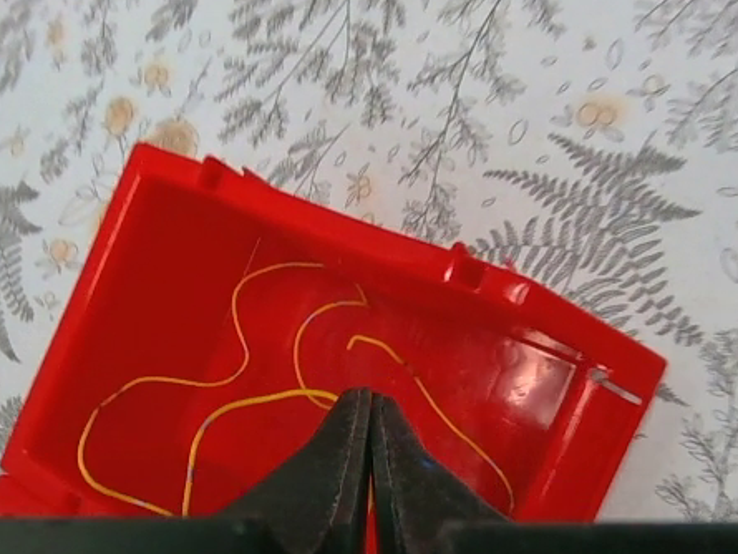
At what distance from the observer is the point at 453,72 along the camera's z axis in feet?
0.891

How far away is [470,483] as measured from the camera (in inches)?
9.22

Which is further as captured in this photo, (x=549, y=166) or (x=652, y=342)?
(x=549, y=166)

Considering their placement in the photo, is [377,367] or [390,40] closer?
[377,367]

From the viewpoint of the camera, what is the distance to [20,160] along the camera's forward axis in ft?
1.134

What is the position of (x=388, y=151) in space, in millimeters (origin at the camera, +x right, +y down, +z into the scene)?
(8, -51, 274)

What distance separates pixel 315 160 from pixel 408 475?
21.2 centimetres

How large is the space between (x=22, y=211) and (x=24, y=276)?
0.035 meters

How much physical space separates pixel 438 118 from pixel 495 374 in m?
0.106

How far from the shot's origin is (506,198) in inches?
9.98

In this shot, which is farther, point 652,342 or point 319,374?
point 319,374

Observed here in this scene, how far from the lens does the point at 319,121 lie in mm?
289

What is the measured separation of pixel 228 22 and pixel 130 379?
6.96 inches

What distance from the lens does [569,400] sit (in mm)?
192

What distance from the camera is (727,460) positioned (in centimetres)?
21.0

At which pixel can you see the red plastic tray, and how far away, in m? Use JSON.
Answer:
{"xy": [158, 291], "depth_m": 0.236}

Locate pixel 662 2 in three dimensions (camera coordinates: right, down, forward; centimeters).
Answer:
(11.0, -10.2, 24.8)

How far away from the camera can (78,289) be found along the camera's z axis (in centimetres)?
21.6
